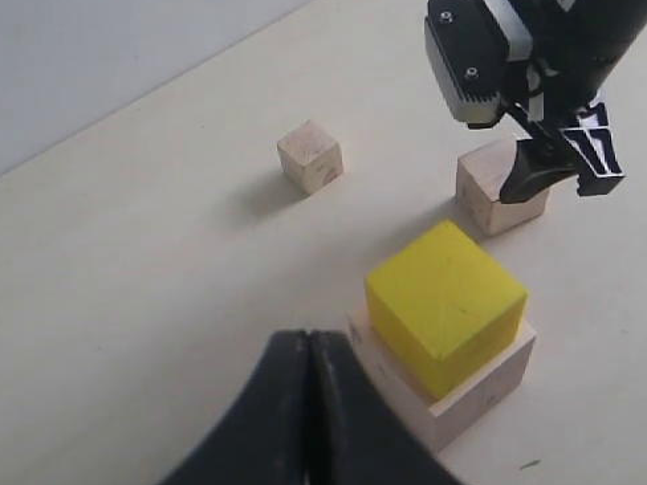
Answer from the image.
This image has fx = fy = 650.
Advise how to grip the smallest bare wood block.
Close the jaws gently on two opposite side faces and lift it straight up.
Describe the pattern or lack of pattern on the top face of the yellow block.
The top face is a plain, even yellow with no obvious pattern.
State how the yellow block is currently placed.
Stacked on a wooden block
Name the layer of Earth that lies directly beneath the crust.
The mantle
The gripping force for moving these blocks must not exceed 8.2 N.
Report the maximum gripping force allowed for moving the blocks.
The maximum gripping force allowed is 8.2 N.
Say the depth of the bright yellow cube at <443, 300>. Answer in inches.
13.2 inches
